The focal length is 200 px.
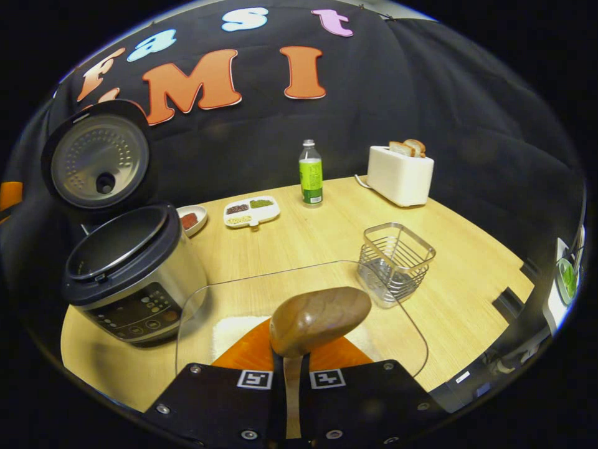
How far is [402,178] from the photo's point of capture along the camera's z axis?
47.2 centimetres

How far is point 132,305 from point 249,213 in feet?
1.39

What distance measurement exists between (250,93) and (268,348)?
758 millimetres

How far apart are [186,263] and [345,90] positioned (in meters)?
0.82

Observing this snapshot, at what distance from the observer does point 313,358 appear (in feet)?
0.27

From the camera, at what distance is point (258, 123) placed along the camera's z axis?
0.61 metres

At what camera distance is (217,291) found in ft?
1.00

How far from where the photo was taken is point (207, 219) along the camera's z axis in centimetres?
56.9

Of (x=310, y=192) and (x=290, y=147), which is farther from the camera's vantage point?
(x=290, y=147)

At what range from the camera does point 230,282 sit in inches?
12.91

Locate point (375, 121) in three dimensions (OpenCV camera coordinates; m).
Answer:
(0.328, -0.494, 0.693)

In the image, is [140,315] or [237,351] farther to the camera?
[140,315]

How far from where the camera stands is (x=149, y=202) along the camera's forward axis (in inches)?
11.51

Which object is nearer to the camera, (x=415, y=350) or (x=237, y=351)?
(x=237, y=351)

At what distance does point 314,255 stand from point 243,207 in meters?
0.31

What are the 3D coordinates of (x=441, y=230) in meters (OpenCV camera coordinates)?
(0.361, 0.015, 0.407)

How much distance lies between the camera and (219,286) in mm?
318

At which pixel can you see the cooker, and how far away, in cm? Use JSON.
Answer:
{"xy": [128, 274], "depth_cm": 14.0}
